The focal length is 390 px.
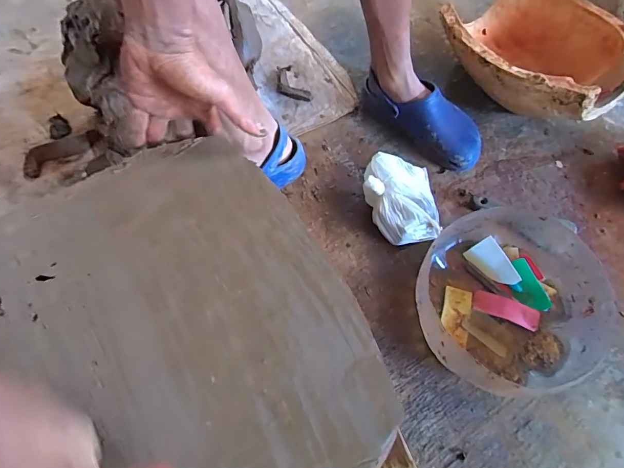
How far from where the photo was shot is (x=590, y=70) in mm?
670

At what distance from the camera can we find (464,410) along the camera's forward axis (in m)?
0.533

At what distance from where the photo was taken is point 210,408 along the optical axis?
36.3 cm

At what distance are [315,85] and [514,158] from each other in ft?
1.380

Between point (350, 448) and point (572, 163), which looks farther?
point (572, 163)

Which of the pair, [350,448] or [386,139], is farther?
[386,139]

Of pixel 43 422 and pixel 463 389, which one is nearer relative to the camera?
pixel 43 422

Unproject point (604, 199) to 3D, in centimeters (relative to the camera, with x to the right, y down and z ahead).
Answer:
(51.2, -6.0, 62.9)

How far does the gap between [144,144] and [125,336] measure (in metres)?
0.232

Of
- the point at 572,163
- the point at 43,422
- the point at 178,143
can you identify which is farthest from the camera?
the point at 572,163

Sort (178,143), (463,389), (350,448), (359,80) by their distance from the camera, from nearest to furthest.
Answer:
(350,448), (178,143), (463,389), (359,80)

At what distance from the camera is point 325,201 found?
0.697 metres

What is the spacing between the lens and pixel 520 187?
0.674 meters

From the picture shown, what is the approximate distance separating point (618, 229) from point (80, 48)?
36.22 inches

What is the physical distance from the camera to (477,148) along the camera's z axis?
2.190ft

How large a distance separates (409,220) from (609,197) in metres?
0.382

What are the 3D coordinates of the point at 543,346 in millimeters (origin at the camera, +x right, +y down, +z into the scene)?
(330, 160, 526)

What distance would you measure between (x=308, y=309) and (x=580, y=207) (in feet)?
1.778

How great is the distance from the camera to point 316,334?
15.15 inches

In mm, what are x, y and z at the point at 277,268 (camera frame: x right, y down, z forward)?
(-33, 35, 413)

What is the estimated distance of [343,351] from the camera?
1.240ft

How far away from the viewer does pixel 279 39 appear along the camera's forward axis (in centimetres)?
88.0

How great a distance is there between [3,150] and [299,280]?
0.670m
